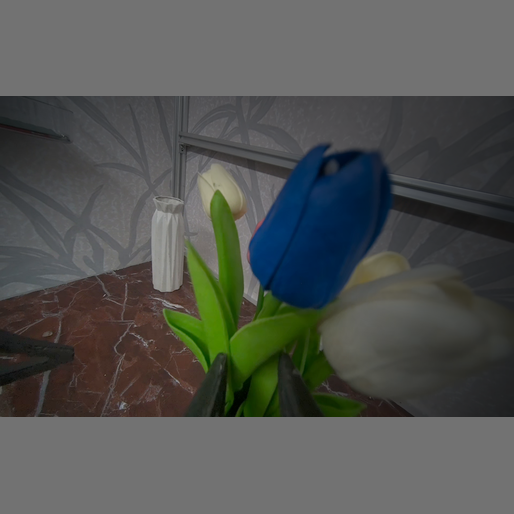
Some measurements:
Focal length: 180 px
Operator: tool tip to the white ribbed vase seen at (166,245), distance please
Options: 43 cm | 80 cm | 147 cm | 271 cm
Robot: 43 cm
